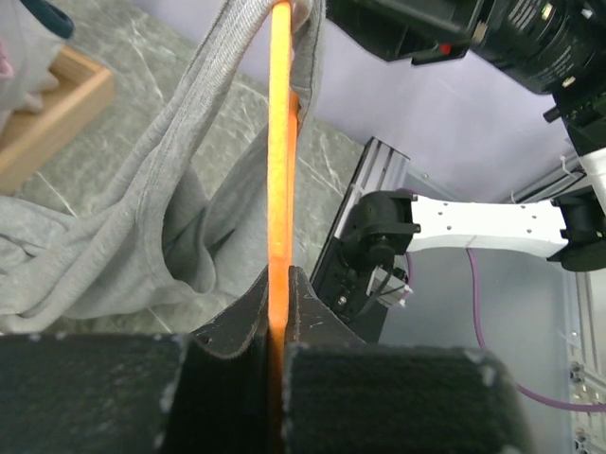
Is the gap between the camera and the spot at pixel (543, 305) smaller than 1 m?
yes
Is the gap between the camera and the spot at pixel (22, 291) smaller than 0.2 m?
no
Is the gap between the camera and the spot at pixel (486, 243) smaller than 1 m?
yes
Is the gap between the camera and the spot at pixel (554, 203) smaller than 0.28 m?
no
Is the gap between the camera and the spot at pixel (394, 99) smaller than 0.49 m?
no
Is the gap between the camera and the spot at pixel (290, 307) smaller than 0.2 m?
yes
